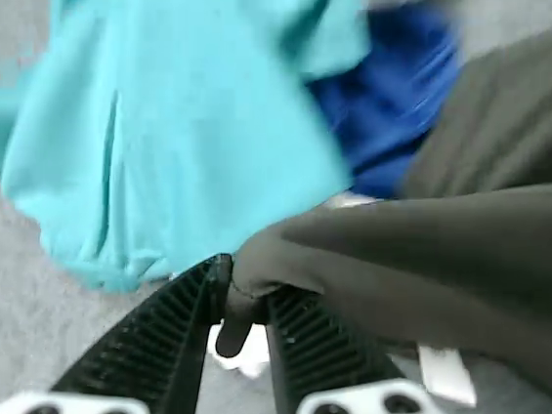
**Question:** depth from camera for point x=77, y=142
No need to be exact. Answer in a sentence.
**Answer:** Point x=77, y=142 sits about 18 centimeters away.

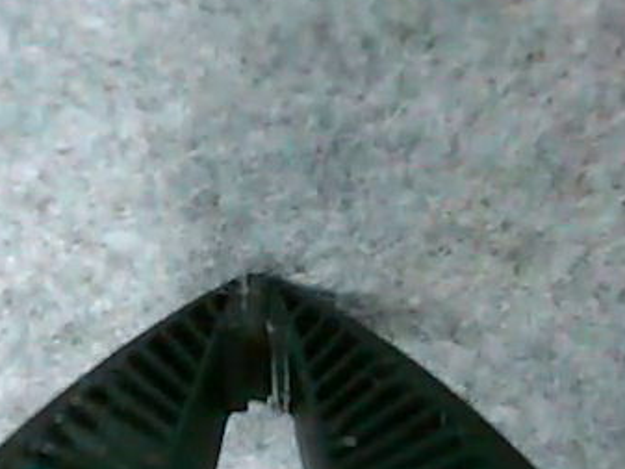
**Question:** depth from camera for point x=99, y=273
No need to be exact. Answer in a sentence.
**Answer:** Point x=99, y=273 sits about 12 centimeters away.

